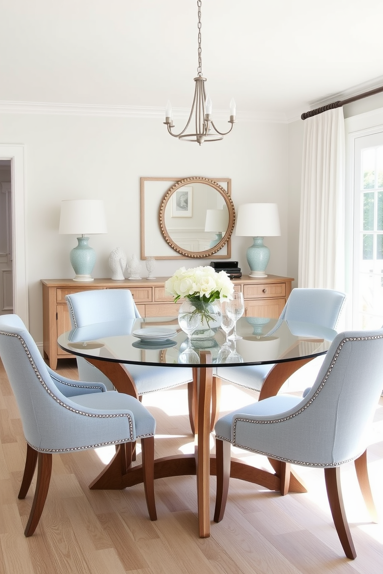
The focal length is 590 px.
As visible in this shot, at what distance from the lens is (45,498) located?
8.14 feet

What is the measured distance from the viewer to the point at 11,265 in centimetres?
816

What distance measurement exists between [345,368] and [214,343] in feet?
2.54

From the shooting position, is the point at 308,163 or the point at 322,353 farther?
the point at 308,163

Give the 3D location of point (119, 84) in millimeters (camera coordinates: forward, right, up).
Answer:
(4767, -583, 1632)

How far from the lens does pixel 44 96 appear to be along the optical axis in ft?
17.0

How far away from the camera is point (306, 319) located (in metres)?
3.62

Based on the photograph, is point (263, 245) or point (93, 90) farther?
point (263, 245)

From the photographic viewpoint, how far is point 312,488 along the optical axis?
114 inches

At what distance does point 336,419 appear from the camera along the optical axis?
84.4 inches

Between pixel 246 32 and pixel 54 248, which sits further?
pixel 54 248

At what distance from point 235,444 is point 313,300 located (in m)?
1.46

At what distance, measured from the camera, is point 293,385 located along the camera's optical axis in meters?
4.68

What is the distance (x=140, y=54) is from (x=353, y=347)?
2769mm

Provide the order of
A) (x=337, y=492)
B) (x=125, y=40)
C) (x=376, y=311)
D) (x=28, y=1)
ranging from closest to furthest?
(x=337, y=492) → (x=28, y=1) → (x=125, y=40) → (x=376, y=311)

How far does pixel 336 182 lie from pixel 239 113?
1425 mm

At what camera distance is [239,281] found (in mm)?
5458

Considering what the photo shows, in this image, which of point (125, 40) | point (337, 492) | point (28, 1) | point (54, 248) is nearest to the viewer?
point (337, 492)

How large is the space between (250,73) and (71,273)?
8.32 ft

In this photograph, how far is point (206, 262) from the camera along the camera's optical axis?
19.8ft

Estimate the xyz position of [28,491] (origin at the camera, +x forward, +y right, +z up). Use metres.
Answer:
(2.81, -0.78, -0.98)

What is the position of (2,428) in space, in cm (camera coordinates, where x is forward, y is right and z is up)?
(383, -123, -92)

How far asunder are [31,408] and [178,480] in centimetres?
104
